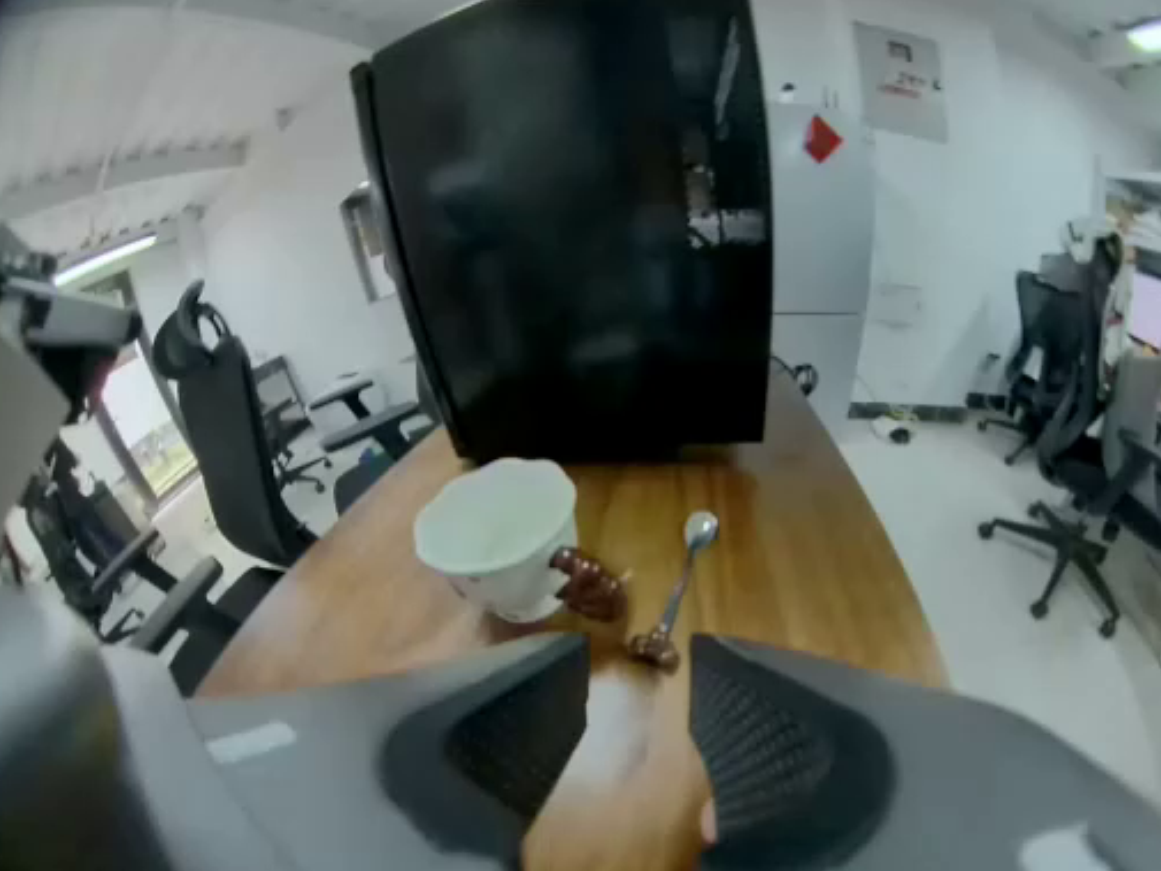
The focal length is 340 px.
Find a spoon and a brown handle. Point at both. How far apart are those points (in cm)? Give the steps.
Spoon: pixel (651, 646), depth ≈ 19.9 cm
Brown handle: pixel (594, 594), depth ≈ 18.6 cm
Difference across the image ≈ 5.1 cm
Depth difference = 19.9 − 18.6 = 1.3 cm
Distance = √(difference across the image² + depth difference²) = √(5.1² + 1.3²) = 5.3 cm
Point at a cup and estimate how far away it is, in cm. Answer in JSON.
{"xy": [497, 532], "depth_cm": 25.1}
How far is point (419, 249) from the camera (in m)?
0.270
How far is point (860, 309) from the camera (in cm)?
124.6
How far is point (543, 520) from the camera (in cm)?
24.6
